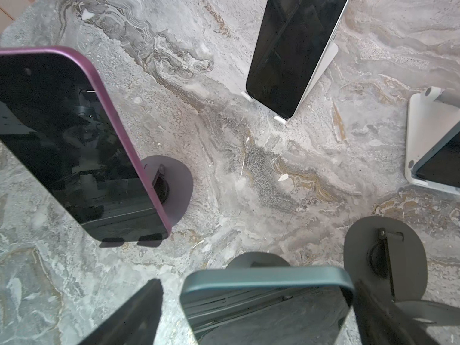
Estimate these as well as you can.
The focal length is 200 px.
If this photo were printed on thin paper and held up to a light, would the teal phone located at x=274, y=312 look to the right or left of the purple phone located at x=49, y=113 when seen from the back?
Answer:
left
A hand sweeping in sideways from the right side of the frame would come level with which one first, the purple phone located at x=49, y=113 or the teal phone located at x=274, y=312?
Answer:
the teal phone
